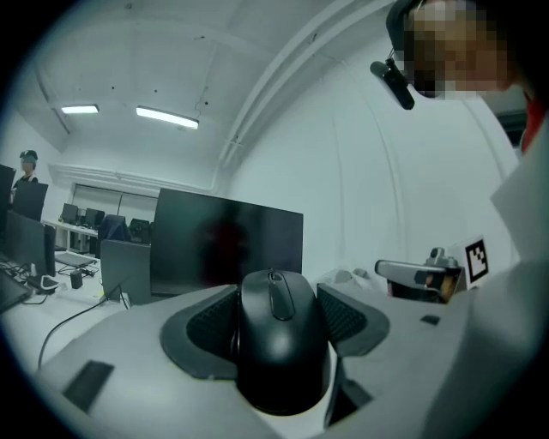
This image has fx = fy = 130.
Guess how far the surface at (229, 213) is from the lens. 47 centimetres
Estimate the distance between the camera and the dark monitor at (227, 243). 45 centimetres
How far off is the surface at (188, 132) from whoever took this picture? 235 centimetres
What's the depth of the surface at (170, 159) in this frame? 231 centimetres
The surface at (232, 209) is how far from the camera? 48 centimetres
